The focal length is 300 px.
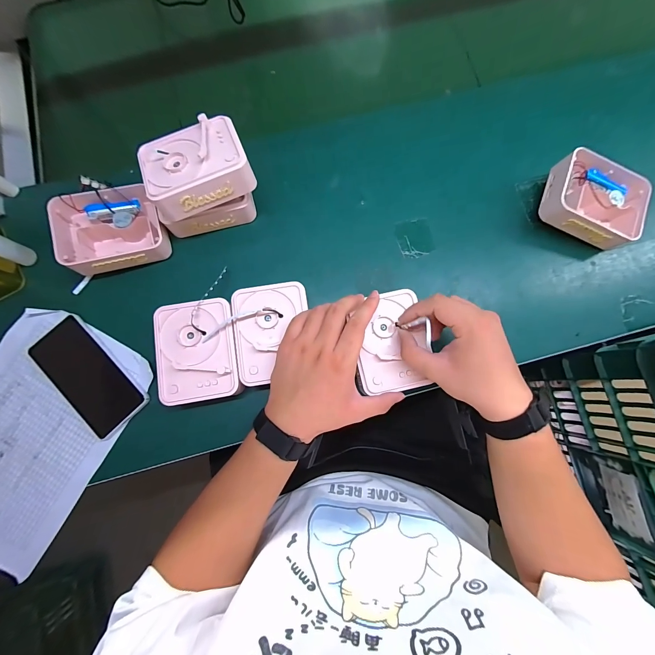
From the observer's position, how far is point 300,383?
0.327m

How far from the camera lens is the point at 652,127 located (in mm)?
469

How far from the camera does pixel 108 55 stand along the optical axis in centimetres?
60.2

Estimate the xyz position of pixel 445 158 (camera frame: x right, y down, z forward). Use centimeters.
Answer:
(18.0, -25.8, 45.2)

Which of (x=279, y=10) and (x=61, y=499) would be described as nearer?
(x=61, y=499)

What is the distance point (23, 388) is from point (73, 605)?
0.808 metres

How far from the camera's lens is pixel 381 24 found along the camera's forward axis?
2.196 feet

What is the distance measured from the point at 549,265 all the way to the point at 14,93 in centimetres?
102.5

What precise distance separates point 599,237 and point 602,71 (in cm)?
33.7

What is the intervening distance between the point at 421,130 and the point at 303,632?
24.88 inches

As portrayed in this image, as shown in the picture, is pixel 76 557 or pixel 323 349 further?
pixel 76 557

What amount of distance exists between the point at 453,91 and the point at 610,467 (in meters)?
0.645

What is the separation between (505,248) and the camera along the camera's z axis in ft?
1.437

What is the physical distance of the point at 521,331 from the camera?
0.416 metres

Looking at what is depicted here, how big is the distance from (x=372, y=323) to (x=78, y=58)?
0.793 meters

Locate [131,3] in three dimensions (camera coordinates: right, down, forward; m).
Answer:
(-0.375, -0.622, 0.569)

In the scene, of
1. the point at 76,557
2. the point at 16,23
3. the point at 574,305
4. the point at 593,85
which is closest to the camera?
the point at 574,305

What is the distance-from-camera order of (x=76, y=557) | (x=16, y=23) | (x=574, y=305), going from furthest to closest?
1. (x=76, y=557)
2. (x=16, y=23)
3. (x=574, y=305)

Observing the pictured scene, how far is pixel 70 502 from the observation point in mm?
363

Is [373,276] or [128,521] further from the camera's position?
[128,521]

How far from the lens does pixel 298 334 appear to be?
341 mm

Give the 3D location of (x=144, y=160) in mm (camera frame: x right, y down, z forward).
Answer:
(-226, -206, 366)

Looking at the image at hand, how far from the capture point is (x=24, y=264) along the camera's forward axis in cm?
42.0
